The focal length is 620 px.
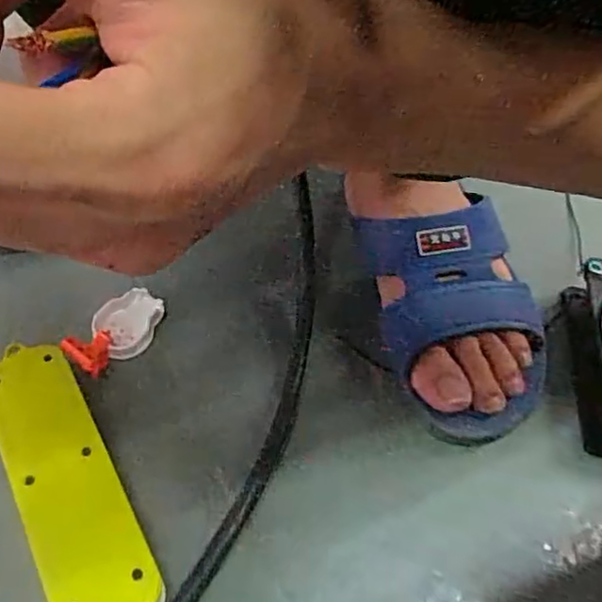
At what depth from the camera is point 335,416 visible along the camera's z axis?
1.352 feet

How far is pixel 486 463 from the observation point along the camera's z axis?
0.405 meters

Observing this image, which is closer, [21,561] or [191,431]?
[191,431]

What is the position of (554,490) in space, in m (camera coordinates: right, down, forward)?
(0.138, 0.104, 0.400)

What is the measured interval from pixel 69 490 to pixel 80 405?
0.162 feet

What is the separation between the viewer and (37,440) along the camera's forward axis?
1.167 feet

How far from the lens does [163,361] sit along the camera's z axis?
42.4 cm

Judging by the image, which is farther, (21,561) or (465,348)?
(21,561)

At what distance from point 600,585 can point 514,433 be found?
81mm

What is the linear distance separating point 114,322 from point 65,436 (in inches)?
3.64

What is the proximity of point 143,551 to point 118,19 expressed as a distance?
29.1cm

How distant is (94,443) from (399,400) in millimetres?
188

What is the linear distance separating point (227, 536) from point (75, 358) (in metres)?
0.139

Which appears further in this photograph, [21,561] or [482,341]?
[21,561]

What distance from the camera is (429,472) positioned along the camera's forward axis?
40.3 cm

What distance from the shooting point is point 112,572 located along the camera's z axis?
32.5 cm

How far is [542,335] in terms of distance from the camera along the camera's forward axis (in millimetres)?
429

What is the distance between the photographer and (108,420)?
1.294 feet

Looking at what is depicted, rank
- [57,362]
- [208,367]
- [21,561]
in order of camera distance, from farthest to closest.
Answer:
1. [21,561]
2. [208,367]
3. [57,362]

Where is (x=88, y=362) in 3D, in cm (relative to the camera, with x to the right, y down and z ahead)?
(-13.6, 4.0, 38.7)

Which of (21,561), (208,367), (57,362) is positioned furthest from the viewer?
(21,561)

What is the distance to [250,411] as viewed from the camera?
16.17 inches

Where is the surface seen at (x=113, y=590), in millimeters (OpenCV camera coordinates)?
(-96, 145, 321)
